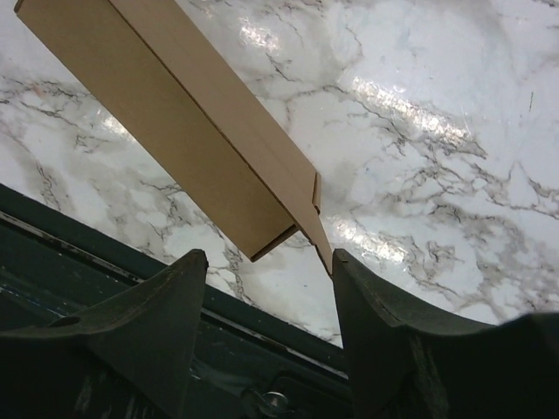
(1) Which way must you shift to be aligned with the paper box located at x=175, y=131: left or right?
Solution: Left.
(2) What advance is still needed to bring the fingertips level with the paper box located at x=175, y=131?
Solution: 0.067 m.
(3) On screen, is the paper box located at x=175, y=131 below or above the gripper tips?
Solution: Above.
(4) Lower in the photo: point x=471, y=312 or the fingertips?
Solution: Point x=471, y=312.
